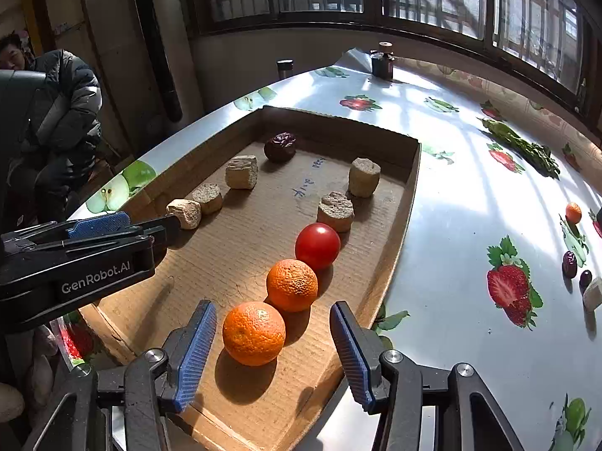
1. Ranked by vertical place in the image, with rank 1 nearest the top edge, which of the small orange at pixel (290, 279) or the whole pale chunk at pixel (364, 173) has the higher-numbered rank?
The small orange
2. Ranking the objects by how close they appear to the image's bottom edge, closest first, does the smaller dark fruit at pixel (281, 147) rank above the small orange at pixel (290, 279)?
No
